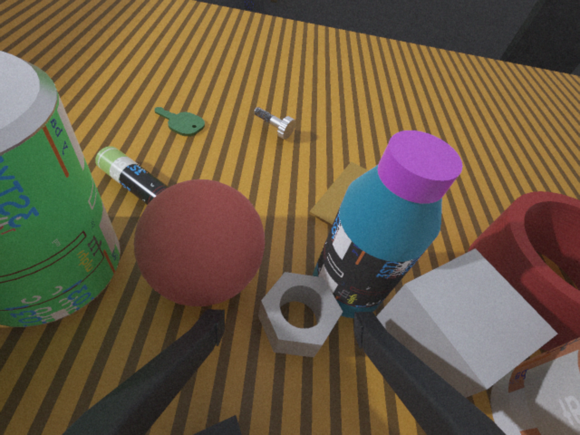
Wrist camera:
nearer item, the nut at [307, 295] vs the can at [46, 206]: The can
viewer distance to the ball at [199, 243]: 0.148 m
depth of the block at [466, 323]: 0.146 m
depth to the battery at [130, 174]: 0.223 m
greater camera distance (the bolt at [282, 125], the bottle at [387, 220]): The bolt
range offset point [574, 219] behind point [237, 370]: 0.059 m
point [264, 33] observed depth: 0.430 m
